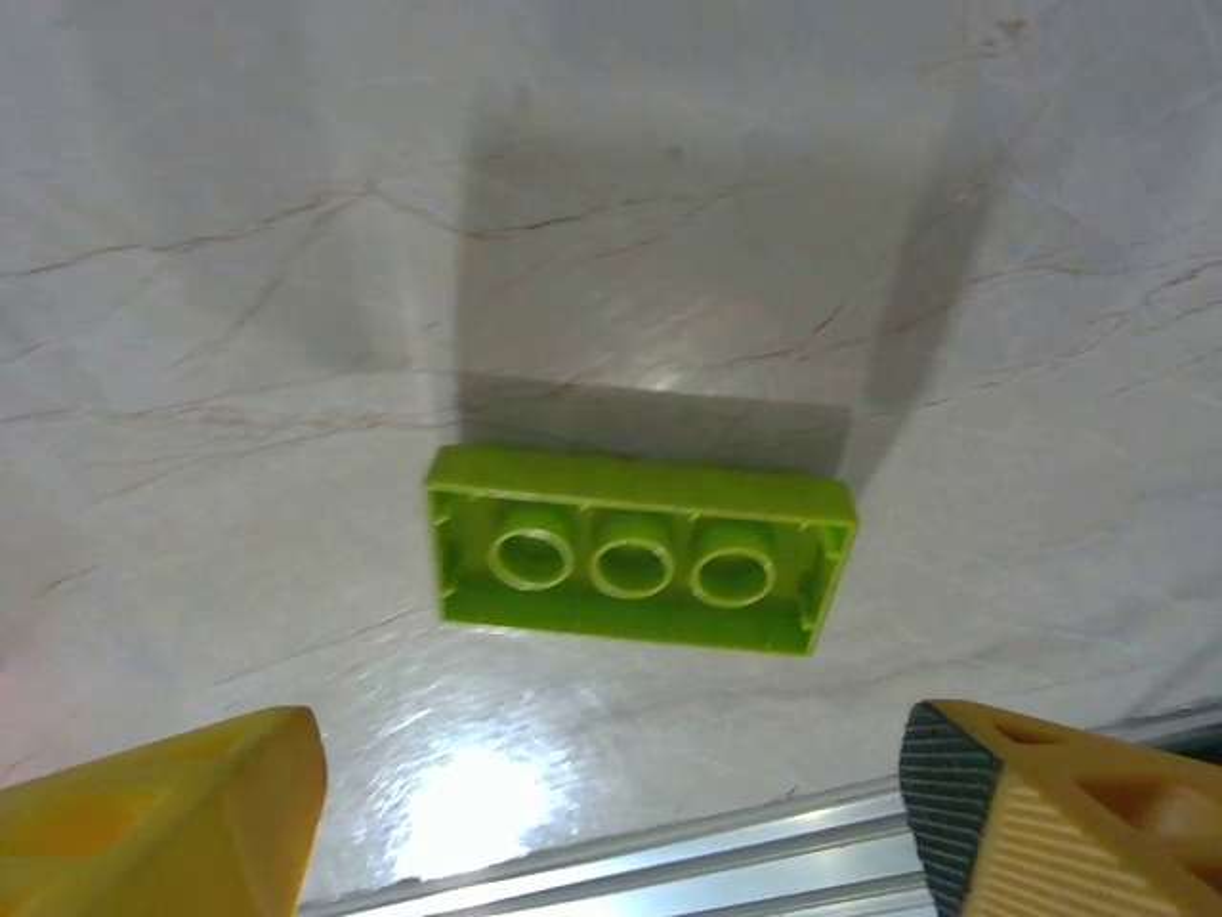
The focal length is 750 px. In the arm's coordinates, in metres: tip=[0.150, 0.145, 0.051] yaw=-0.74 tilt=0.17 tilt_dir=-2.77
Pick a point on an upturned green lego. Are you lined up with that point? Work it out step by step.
Upturned green lego: at (640, 554)
Spot straight below the gripper: (627, 563)
Gap right in the picture ≈ 0.002 m
Gap up in the picture ≈ -0.001 m
Picture right, in the arm's axes = (cos(yaw), sin(yaw)) = (cos(-0.74), sin(-0.74)) = (0.738, -0.674)
Picture up, in the arm's axes = (-sin(yaw), cos(yaw)) = (0.674, 0.738)
Move = gap right × picture right + gap up × picture up = 0.002 × (0.738, -0.674) + (-0.001) × (0.674, 0.738) = (0.001, -0.002) m
Target = tip + move = (0.150, 0.145) + (0.001, -0.002) = (0.151, 0.143) m
Distance to move = √(0.001² + (-0.002)²) = 0.002 m
Lined up (within 0.02 m)? 0.002 < 0.02, so yes
